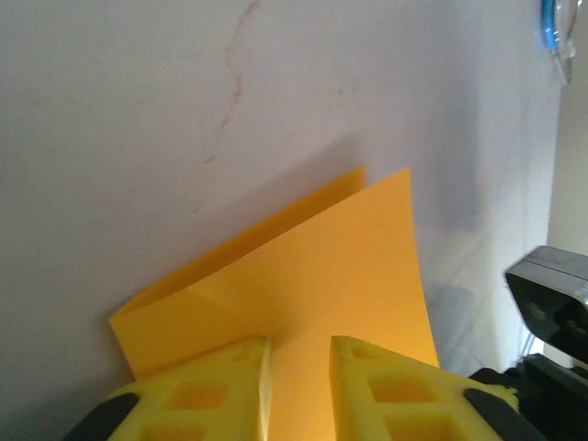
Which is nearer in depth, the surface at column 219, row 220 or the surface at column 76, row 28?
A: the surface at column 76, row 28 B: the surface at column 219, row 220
A
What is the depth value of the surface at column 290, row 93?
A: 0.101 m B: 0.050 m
A
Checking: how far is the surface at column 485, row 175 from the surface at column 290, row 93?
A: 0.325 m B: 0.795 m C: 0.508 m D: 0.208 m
D
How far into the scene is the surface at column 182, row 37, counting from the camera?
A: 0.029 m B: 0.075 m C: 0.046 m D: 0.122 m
B
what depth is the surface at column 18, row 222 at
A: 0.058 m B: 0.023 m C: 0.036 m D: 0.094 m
A
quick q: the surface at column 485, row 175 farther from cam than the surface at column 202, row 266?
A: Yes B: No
A
